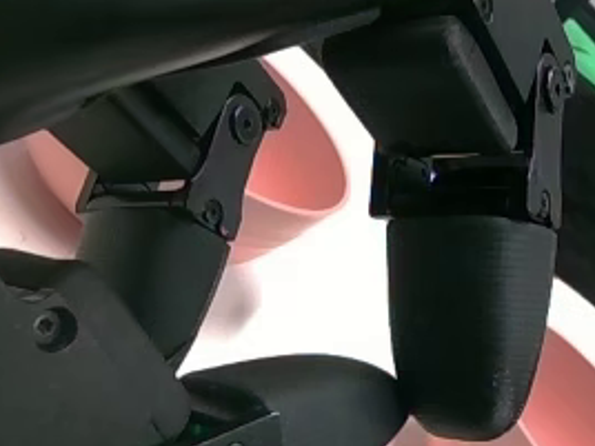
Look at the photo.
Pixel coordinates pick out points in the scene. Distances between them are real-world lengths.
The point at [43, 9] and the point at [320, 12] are 1.0in apart.
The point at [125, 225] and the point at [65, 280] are 1.7in apart.
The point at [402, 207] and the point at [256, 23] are 2.5in apart.
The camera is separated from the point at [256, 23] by 3.1in.
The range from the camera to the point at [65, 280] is 3.6in.
